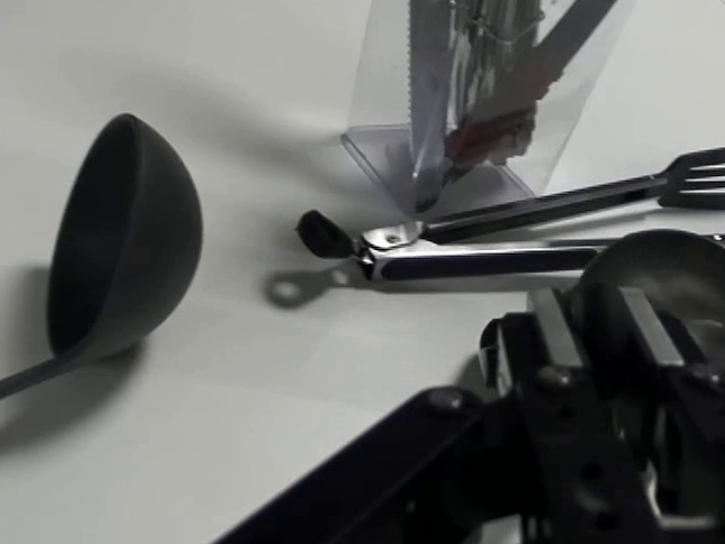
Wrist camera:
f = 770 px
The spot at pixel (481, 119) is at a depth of 39 cm.
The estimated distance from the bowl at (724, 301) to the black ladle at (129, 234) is 23 cm.
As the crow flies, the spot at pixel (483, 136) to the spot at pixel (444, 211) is 5 cm.
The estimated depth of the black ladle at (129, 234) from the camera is 24 cm.
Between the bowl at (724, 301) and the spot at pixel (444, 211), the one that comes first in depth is the bowl at (724, 301).
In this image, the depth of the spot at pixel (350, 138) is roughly 45 cm.
